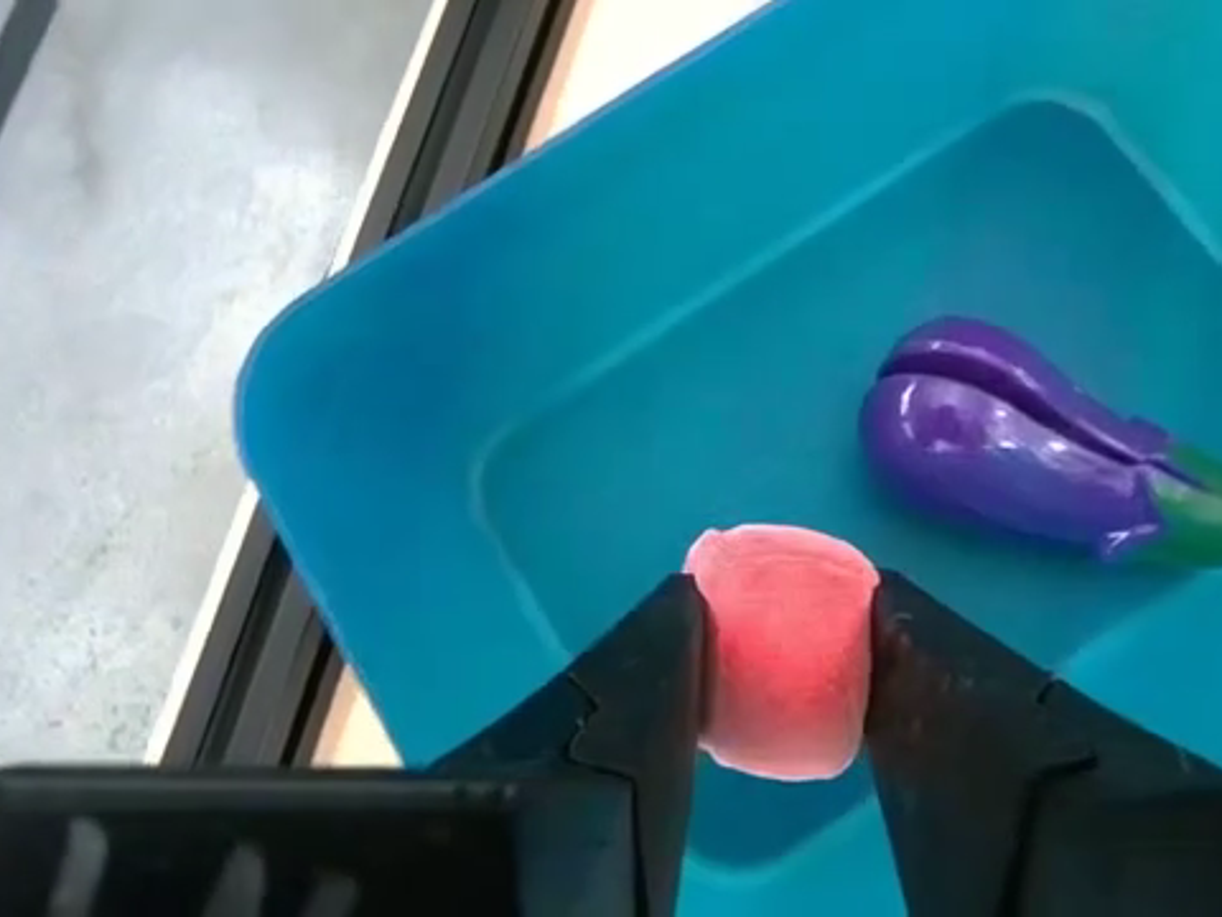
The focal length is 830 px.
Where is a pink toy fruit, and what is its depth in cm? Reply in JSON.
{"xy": [782, 635], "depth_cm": 8.9}
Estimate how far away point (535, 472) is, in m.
0.175
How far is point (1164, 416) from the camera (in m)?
0.167
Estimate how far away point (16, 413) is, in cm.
115.5
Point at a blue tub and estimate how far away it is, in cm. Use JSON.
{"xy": [395, 436], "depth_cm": 15.5}
